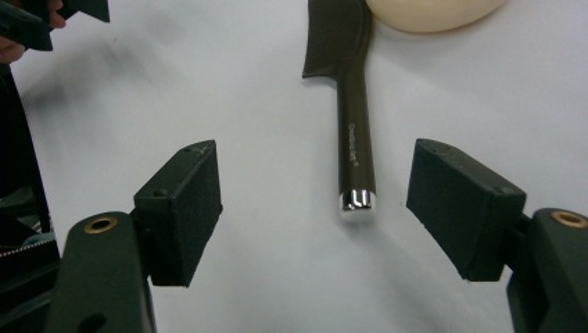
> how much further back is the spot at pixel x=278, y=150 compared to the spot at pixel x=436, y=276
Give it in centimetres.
Just about 6.5 centimeters.
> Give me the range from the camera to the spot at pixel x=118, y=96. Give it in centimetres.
It's about 30.1 centimeters away.
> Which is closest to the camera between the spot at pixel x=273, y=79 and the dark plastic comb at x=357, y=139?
I'd say the dark plastic comb at x=357, y=139.
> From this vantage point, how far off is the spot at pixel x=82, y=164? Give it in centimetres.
About 26.5 centimeters from the camera.
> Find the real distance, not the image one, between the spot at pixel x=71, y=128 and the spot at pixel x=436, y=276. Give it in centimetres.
~34.4 centimeters
